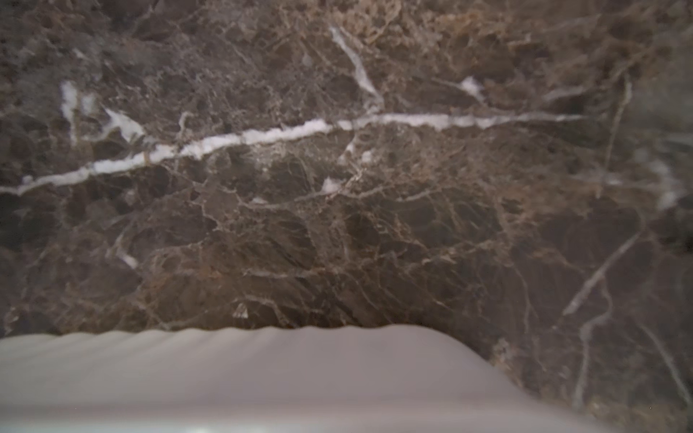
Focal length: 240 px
depth reading for point 201,121 (cm): 10.8
depth reading for point 454,190 (cm): 10.2
depth reading for point 71,240 (cm): 10.8
depth reading for point 263,171 (cm): 10.6
